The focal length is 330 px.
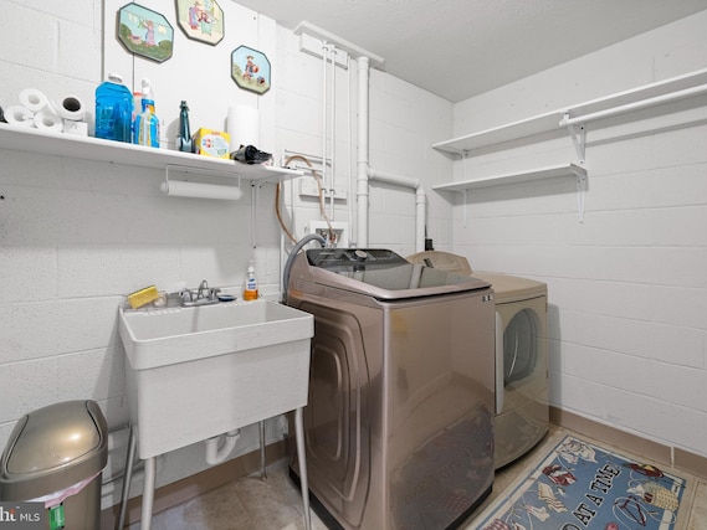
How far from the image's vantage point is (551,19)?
5.80 feet

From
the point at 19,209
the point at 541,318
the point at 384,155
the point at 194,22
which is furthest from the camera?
the point at 384,155

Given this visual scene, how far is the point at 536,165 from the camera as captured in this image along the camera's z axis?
2351mm

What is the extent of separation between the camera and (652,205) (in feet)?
6.00

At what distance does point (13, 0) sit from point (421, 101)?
227 centimetres

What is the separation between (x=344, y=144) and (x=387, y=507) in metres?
1.91

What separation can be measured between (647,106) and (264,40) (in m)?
2.08

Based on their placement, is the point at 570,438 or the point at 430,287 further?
the point at 570,438

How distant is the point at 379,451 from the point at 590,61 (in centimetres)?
257

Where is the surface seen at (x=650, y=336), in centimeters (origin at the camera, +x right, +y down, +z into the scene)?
(167, 40, 184)

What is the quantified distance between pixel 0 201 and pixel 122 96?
1.85ft

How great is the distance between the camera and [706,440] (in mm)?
1666

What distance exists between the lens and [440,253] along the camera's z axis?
223 centimetres

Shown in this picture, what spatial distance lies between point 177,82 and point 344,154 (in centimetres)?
99

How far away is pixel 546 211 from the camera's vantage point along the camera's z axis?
2.28m

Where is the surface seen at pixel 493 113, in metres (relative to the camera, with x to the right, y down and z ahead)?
(1.10, -1.19, 2.57)

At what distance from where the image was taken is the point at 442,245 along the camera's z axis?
9.11ft

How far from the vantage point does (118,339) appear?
1.38m

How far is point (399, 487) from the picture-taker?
3.72 feet

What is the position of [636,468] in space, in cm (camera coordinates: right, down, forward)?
(150, 107, 173)

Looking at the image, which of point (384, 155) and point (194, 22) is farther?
point (384, 155)

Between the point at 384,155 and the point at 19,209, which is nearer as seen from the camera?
the point at 19,209

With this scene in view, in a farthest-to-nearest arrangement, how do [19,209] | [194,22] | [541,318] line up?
[541,318]
[194,22]
[19,209]
